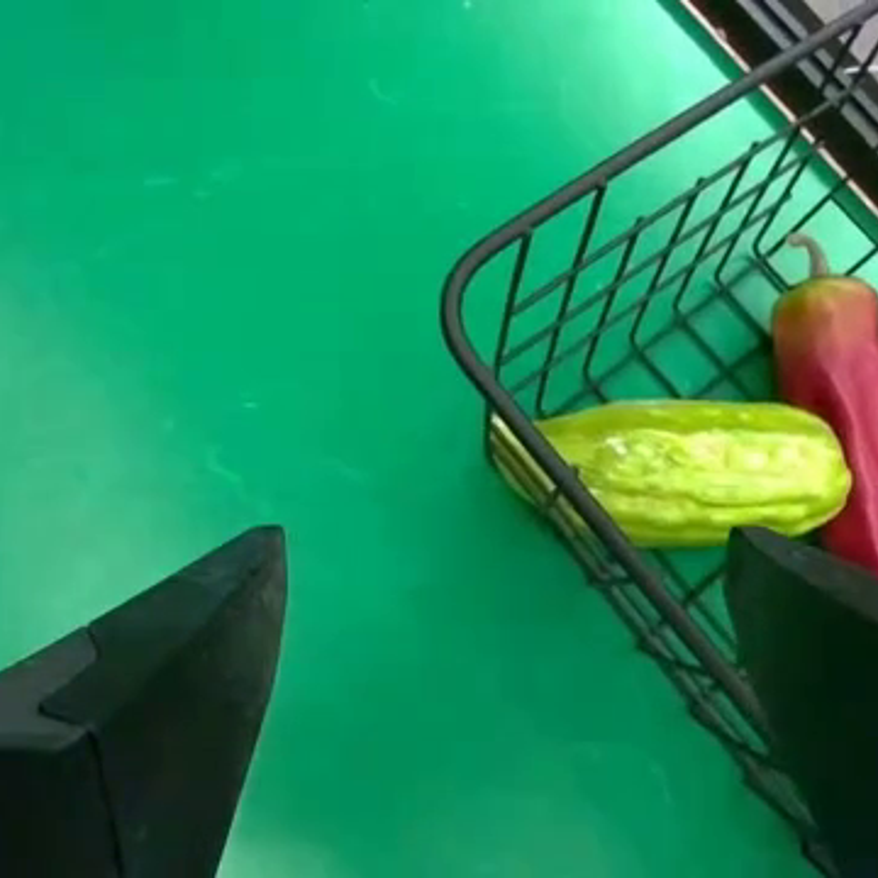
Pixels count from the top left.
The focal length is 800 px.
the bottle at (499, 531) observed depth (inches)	bottle not found
approach-axis distance from the jaw tips to the green gourd at (701, 469) (inches)	5.4
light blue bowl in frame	no
